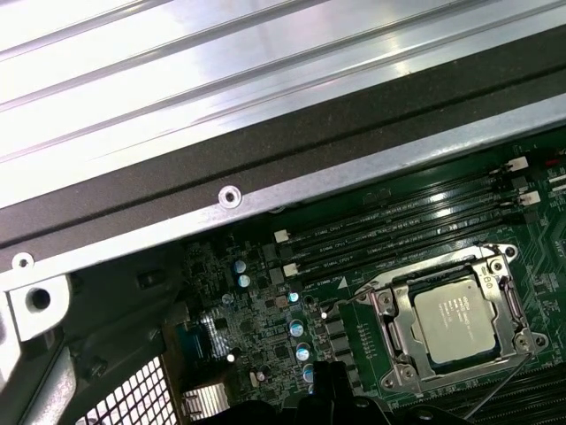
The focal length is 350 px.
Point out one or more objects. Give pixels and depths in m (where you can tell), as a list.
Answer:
- cpu cover [401,322]: 0.209 m
- thin wire lever [354,297]

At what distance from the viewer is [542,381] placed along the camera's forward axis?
0.206 m

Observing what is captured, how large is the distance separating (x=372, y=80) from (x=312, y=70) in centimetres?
4.3

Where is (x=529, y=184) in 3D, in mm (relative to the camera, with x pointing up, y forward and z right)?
(19, 214, 151)

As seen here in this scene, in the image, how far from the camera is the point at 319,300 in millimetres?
220

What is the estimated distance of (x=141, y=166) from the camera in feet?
0.253

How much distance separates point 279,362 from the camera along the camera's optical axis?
0.220m

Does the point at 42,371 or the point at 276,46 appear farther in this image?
the point at 276,46

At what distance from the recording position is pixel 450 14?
0.244 meters

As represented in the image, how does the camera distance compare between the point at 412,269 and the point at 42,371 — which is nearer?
the point at 42,371

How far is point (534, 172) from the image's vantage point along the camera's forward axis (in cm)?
19.5

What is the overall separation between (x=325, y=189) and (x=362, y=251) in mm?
151

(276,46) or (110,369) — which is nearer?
(110,369)

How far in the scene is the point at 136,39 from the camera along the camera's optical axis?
258mm

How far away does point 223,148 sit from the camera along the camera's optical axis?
2.98 inches

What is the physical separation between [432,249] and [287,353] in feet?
0.363

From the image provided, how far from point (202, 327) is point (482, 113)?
0.199 metres

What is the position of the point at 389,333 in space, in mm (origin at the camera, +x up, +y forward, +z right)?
(-71, 212, 64)
